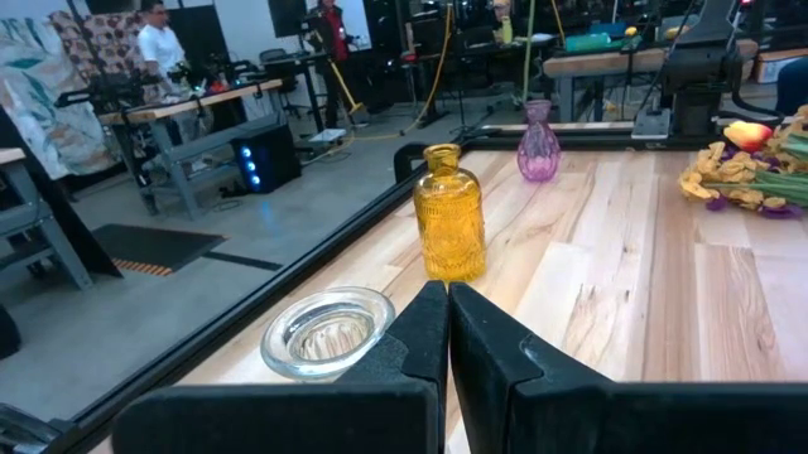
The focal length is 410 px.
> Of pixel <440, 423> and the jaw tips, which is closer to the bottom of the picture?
Pixel <440, 423>.
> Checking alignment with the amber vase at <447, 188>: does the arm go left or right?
Right.
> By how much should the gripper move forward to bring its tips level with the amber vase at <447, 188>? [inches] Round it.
10 inches.
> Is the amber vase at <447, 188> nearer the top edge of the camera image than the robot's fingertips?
Yes.
